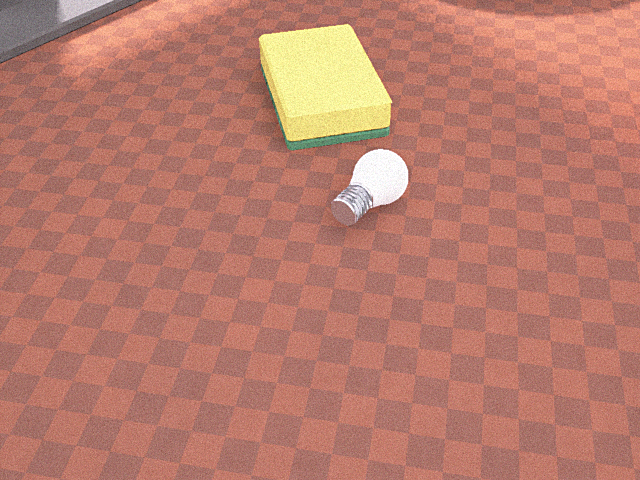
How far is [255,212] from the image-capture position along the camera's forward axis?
1.315ft

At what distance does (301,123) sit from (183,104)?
0.315 feet

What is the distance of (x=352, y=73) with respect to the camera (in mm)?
453

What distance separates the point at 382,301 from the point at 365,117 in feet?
0.433

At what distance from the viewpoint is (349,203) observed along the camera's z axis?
371 millimetres

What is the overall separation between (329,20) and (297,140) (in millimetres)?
165

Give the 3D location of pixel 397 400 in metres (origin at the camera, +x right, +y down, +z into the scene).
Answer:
(0.033, 0.069, 0.312)

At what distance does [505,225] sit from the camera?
0.391 meters

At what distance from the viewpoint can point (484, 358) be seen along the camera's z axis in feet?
1.075

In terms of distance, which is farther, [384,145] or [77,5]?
[77,5]

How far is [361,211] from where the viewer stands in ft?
1.238

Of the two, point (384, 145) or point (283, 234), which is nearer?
point (283, 234)

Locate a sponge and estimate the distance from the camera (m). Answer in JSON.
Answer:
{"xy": [323, 87], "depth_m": 0.442}

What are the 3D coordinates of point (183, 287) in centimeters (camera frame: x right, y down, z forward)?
(-6.8, 2.4, 36.1)

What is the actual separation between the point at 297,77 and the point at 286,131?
4.1 centimetres

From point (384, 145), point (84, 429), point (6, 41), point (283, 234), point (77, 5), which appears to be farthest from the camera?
point (77, 5)

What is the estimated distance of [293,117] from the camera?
16.68 inches

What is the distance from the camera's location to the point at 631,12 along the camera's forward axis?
0.563 meters
